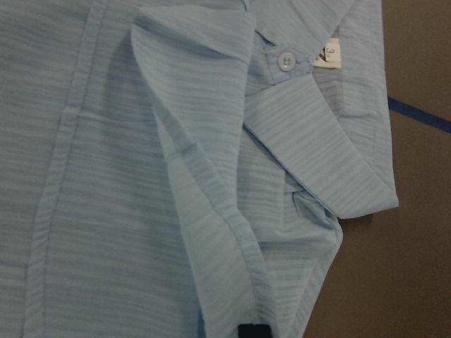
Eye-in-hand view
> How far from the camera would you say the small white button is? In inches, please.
8.6
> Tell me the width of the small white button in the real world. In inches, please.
0.5
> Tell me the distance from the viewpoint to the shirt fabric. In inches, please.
6.9
